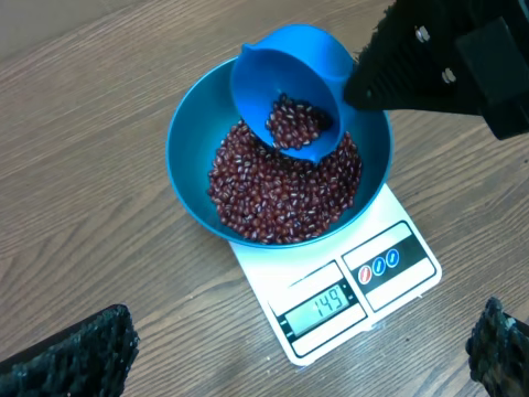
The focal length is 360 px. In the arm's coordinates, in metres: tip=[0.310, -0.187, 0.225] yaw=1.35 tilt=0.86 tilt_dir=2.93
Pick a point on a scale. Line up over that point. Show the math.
Scale: pixel (398, 265)
Spot straight below the gripper: (310, 342)
Gap right in the image: about 0.076 m
Gap up in the image: about 0.063 m
Image right, in the arm's axes = (cos(yaw), sin(yaw)) = (cos(1.35), sin(1.35)) = (0.219, 0.976)
Image up, in the arm's axes = (-sin(yaw), cos(yaw)) = (-0.976, 0.219)
Move = gap right * image right + gap up * image up = 0.076 * (0.219, 0.976) + 0.063 * (-0.976, 0.219) = (-0.045, 0.088) m
Target = tip + move = (0.310, -0.187) + (-0.045, 0.088) = (0.265, -0.099) m
Distance to move = sqrt((-0.045)^2 + 0.088^2) = 0.099 m
Lined up already (within 0.02 m)? 0.099 >= 0.02, so no
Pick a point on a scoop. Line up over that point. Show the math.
Scoop: pixel (285, 99)
Spot straight below the gripper: (310, 342)
Gap right in the image: about -0.019 m
Gap up in the image: about 0.166 m
Image right, in the arm's axes = (cos(yaw), sin(yaw)) = (cos(1.35), sin(1.35)) = (0.219, 0.976)
Image up, in the arm's axes = (-sin(yaw), cos(yaw)) = (-0.976, 0.219)
Move = gap right * image right + gap up * image up = -0.019 * (0.219, 0.976) + 0.166 * (-0.976, 0.219) = (-0.166, 0.018) m
Target = tip + move = (0.310, -0.187) + (-0.166, 0.018) = (0.144, -0.169) m
Distance to move = sqrt((-0.166)^2 + 0.018^2) = 0.167 m
Lined up already (within 0.02 m)? 0.167 >= 0.02, so no
